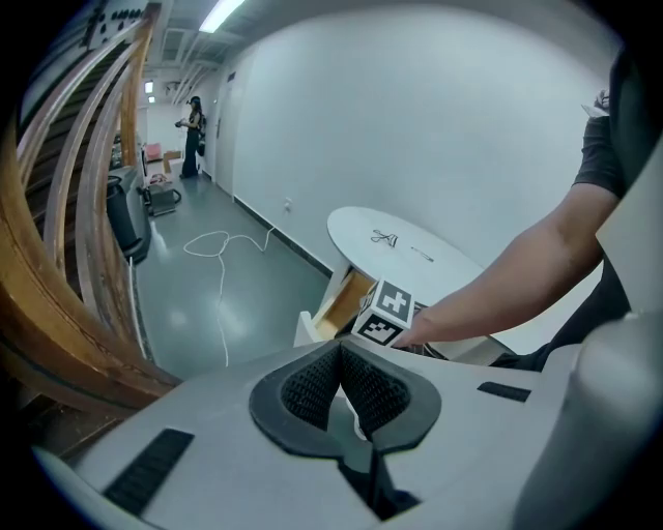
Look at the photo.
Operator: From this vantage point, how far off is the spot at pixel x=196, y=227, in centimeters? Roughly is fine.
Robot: 132 centimeters
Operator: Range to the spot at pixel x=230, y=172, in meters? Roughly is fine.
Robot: 1.77 meters
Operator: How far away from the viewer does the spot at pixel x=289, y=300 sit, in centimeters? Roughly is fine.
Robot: 109 centimeters
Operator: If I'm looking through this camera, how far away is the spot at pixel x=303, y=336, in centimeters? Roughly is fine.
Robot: 28 centimeters
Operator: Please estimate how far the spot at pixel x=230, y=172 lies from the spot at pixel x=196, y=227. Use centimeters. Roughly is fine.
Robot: 100 centimeters
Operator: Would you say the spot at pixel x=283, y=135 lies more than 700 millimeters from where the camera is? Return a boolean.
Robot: True
